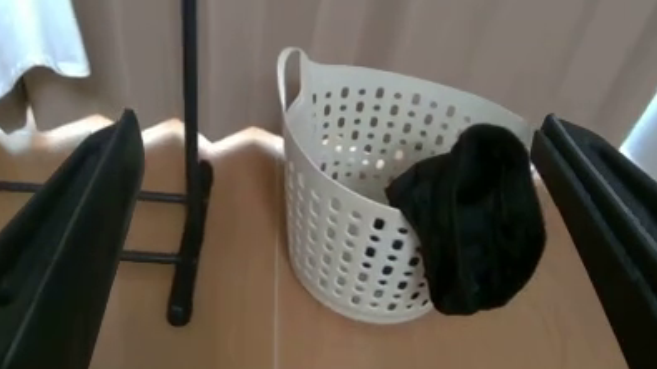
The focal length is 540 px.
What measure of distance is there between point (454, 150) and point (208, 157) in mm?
694

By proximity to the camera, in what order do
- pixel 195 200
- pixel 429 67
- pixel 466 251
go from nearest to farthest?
1. pixel 466 251
2. pixel 195 200
3. pixel 429 67

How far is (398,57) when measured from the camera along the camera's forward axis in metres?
1.149

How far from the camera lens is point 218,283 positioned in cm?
100.2

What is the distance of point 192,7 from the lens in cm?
74.0

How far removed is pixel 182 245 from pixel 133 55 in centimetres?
41.4

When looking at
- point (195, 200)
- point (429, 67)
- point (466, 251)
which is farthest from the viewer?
point (429, 67)

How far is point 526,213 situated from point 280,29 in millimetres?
639

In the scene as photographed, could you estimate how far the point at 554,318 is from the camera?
107.3 centimetres

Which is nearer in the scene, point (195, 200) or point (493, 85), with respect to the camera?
point (195, 200)

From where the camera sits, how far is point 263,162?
1.280 meters

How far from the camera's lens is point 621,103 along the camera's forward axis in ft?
4.160

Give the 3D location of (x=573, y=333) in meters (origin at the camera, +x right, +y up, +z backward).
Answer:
(0.461, -0.281, -1.054)

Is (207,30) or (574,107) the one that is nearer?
(207,30)

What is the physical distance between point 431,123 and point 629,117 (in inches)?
21.77

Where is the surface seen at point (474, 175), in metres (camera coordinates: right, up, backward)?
(0.194, 0.013, -0.728)

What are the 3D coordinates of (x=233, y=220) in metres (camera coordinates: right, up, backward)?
(-0.198, -0.074, -1.129)

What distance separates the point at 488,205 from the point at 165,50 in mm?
757

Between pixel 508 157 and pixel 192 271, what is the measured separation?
578 mm

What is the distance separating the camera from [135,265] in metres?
0.999

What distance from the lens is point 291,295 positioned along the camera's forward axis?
39.72 inches

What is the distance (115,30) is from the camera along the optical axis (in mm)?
1043
